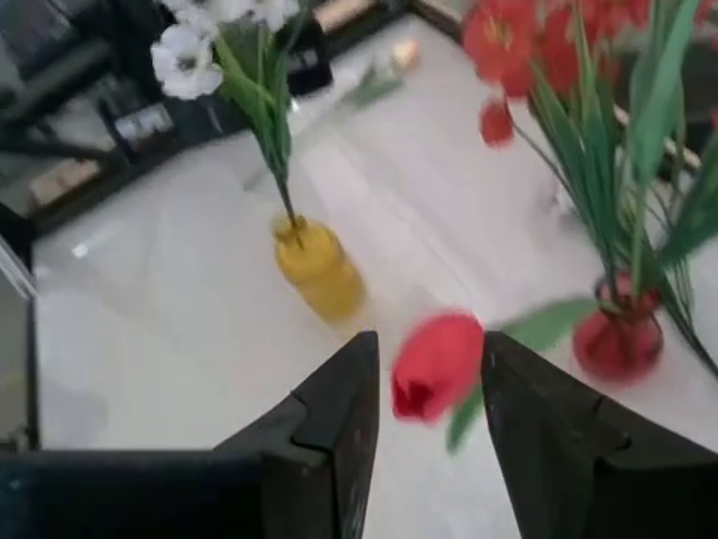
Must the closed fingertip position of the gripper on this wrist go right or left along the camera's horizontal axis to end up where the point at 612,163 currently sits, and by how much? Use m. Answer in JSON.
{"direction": "right", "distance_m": 0.127}

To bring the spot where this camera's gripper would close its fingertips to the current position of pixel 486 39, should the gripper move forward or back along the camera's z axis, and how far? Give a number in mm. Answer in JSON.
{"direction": "forward", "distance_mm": 101}

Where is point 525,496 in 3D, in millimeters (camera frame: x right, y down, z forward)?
(29, 39, 80)

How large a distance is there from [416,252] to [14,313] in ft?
1.953

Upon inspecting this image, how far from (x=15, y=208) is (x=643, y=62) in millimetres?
890

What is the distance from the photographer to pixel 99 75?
1.021 metres

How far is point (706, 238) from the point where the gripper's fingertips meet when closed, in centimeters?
25.5

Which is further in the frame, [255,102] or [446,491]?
[446,491]

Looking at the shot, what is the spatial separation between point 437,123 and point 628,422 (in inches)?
24.26

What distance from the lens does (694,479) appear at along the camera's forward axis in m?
0.042

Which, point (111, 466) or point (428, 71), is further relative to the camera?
point (428, 71)

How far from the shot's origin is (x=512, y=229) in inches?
19.95

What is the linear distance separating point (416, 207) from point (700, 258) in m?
0.293

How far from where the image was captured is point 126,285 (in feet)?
2.194

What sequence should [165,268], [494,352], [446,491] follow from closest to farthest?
[494,352]
[446,491]
[165,268]

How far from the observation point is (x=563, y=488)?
6.7cm

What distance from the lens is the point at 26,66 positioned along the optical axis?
100.9 cm

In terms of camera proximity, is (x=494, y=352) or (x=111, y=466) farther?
(x=494, y=352)

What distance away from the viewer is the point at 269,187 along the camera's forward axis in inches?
26.75

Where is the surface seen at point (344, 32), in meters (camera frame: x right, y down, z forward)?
(-0.023, -0.402, 0.818)

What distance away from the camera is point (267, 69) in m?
0.358

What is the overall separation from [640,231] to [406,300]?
0.256 metres

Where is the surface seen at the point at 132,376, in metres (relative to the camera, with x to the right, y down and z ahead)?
(-0.264, 0.125, 0.576)

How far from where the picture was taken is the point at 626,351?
1.185ft

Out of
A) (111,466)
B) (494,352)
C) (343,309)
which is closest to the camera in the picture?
(111,466)

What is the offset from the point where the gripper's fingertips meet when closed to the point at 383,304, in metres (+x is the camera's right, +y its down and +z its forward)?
(0.010, 0.018, 0.403)

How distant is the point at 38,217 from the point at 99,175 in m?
0.118
